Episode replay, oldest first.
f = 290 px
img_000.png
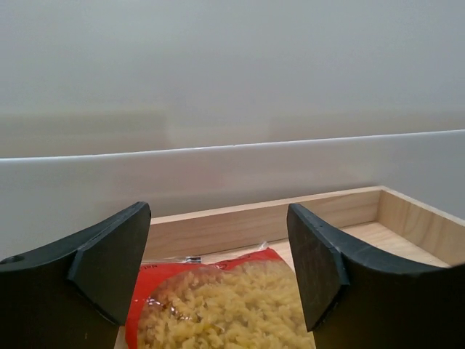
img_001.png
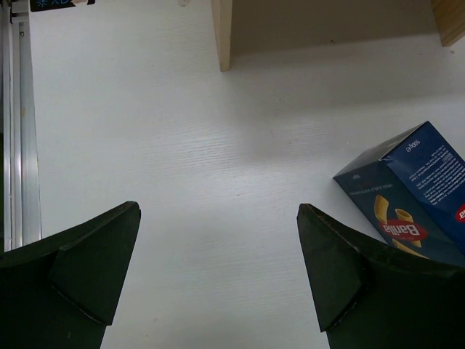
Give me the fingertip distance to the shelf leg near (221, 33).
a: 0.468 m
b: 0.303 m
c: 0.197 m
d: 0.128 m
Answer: b: 0.303 m
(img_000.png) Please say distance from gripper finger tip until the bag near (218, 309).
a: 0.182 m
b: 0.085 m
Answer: b: 0.085 m
